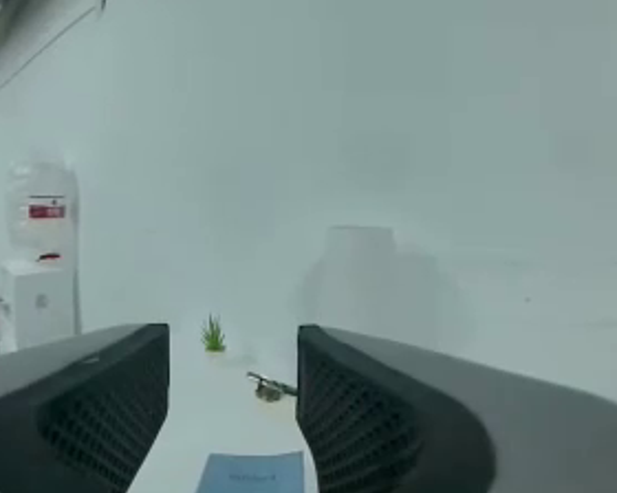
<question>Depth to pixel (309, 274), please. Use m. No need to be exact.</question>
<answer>About 0.79 meters.</answer>
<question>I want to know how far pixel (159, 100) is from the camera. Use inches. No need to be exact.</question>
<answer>About 38 inches.</answer>
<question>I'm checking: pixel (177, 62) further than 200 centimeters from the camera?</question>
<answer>No.</answer>
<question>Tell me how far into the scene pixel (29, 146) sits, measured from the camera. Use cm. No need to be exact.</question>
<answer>About 157 centimeters.</answer>
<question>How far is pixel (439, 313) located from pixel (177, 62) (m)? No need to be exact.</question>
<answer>About 1.03 meters.</answer>
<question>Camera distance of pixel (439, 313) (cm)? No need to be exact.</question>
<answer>About 67 centimeters.</answer>
